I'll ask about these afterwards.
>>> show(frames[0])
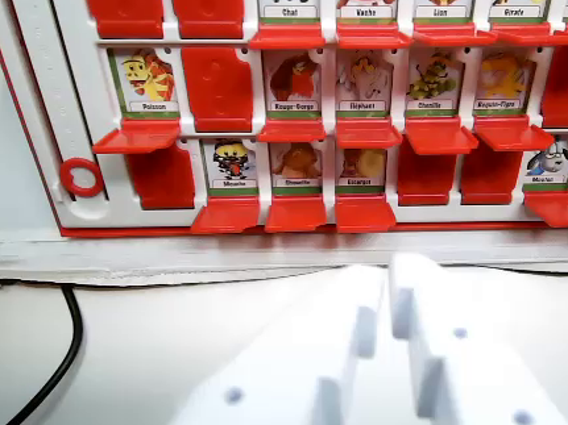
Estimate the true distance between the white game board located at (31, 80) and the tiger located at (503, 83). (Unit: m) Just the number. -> 0.208
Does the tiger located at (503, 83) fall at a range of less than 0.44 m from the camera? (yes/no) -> Yes
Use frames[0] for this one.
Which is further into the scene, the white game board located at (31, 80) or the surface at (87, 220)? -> surface at (87, 220)
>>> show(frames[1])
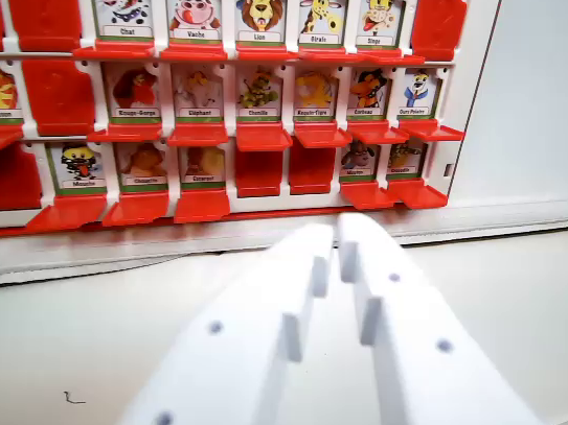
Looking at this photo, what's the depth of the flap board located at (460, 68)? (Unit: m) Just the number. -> 0.200
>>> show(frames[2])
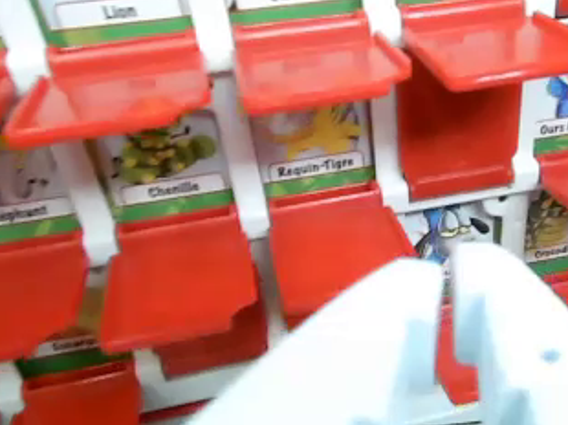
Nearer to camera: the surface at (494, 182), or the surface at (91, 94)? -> surface at (91, 94)
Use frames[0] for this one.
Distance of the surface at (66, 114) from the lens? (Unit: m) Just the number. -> 0.216
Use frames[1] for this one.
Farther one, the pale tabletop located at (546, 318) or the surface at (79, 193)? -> pale tabletop located at (546, 318)
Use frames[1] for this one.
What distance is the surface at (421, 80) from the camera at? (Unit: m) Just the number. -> 0.209
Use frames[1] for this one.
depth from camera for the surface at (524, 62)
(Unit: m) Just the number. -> 0.224
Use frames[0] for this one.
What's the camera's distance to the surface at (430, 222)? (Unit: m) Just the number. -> 0.234
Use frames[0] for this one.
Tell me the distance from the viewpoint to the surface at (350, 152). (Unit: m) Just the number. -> 0.222
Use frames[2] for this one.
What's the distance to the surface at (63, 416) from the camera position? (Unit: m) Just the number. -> 0.156
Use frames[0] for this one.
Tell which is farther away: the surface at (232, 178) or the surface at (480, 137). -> surface at (232, 178)
